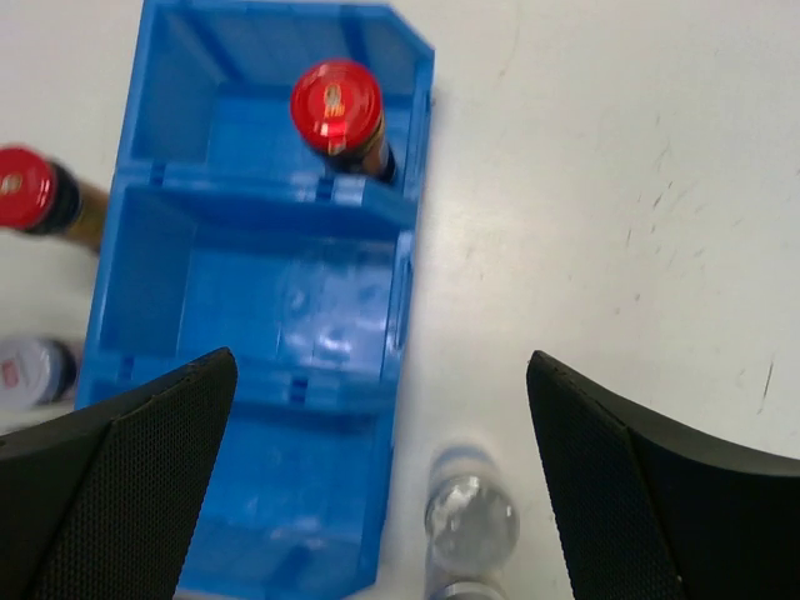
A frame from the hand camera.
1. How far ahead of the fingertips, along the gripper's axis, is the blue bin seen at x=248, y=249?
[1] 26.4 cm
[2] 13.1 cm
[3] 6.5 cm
1
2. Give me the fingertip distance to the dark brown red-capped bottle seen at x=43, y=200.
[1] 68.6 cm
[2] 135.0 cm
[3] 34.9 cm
3
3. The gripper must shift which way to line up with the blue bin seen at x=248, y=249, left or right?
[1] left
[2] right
1
